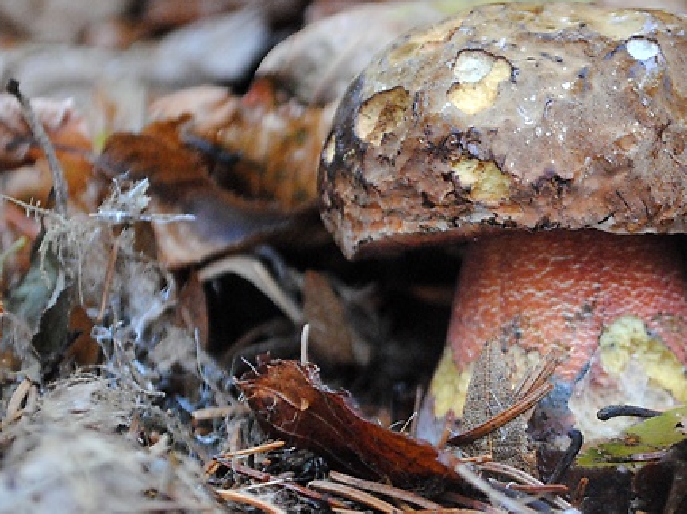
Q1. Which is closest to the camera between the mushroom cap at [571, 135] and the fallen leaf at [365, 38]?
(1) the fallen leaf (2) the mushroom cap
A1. 2

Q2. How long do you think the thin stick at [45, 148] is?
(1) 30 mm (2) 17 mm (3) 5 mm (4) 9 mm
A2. 1

